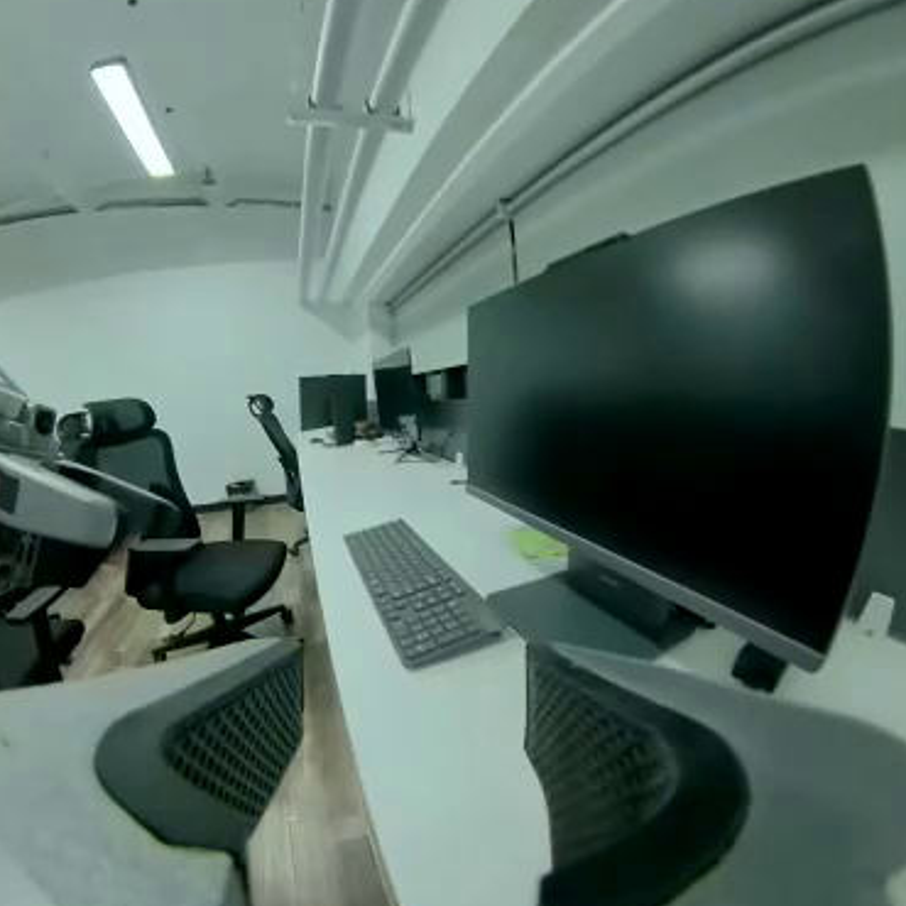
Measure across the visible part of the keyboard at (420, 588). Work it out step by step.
Actual size: about 12.7 cm
Edges: (377, 609), (455, 572)
Size in the image = sqrt((455 - 377)^2 + (609 - 572)^2) = 86 px
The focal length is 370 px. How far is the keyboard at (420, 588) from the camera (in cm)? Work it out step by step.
Distance from the camera = focal length * actual size / size in the image = 370 * 12.7 / 86 = 54.6 cm
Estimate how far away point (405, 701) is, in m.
0.340
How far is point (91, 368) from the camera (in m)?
2.904
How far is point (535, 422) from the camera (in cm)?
45.5
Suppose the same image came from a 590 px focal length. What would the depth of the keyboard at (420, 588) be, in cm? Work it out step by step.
Distance from the camera = focal length * actual size / size in the image = 590 * 12.7 / 86 = 87.1 cm
